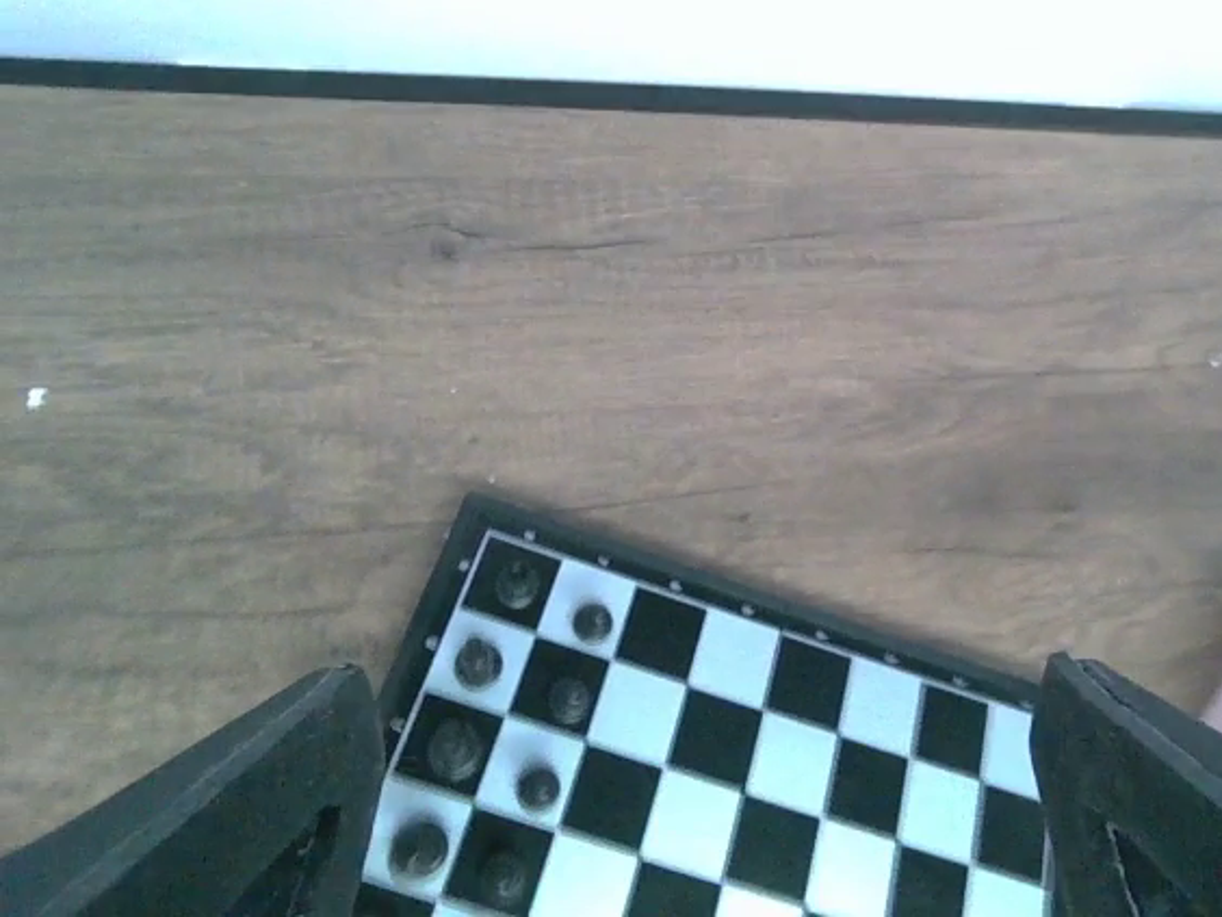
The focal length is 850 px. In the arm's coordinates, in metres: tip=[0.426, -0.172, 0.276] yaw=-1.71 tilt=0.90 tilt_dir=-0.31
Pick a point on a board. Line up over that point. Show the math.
Board: at (633, 733)
Going straight down, the gripper lands at: (565, 783)
Offset right in the image ≈ 0.025 m
Offset up in the image ≈ 0.018 m
Image right, in the arm's axes = (cos(yaw), sin(yaw)) = (cos(-1.71), sin(-1.71)) = (-0.139, -0.990)
Image up, in the arm's axes = (-sin(yaw), cos(yaw)) = (0.990, -0.139)
Move = offset right · image right + offset up · image up = 0.025 · (-0.139, -0.990) + 0.018 · (0.990, -0.139) = (0.014, -0.027) m
New position = tip + move = (0.426, -0.172) + (0.014, -0.027) = (0.440, -0.199) m
Distance to move = √(0.014² + (-0.027)²) = 0.030 m
Lined up to begin with (within 0.02 m)? 0.030 ≥ 0.02, so no
